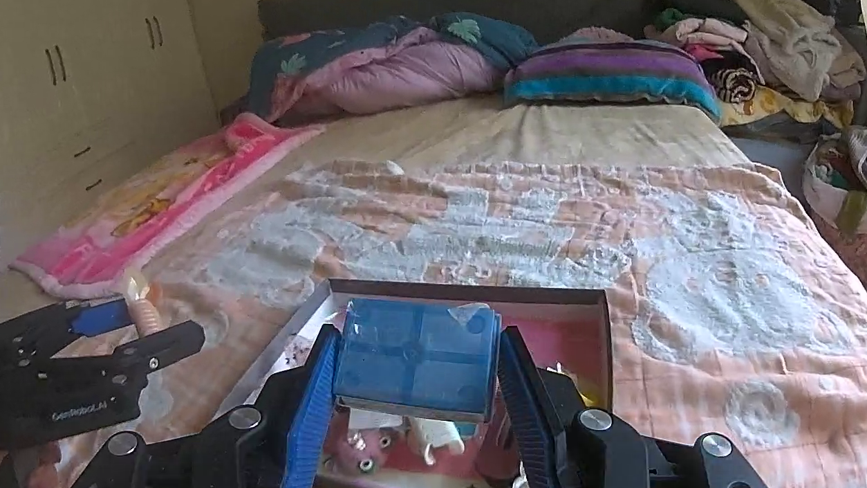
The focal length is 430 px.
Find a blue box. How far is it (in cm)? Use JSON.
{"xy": [424, 360], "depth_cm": 11.1}
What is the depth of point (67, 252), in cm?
79.0
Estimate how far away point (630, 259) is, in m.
0.46
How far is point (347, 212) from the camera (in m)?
0.69
